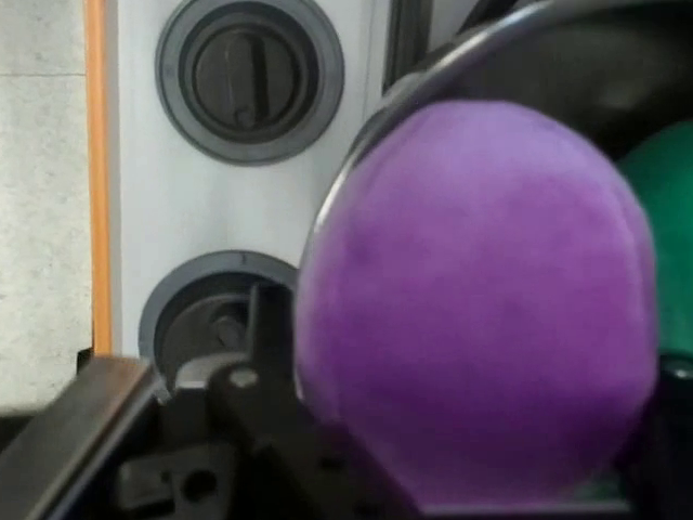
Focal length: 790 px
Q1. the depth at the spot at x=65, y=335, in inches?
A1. Approximately 37 inches

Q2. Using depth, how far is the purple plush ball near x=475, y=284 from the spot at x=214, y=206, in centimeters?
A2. Approximately 11 centimeters

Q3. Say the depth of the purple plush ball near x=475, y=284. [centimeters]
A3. Approximately 12 centimeters

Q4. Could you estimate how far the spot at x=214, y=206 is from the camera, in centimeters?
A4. Approximately 21 centimeters

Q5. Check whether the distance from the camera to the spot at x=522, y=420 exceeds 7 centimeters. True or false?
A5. True

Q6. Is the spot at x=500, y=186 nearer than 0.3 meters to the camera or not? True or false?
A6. True

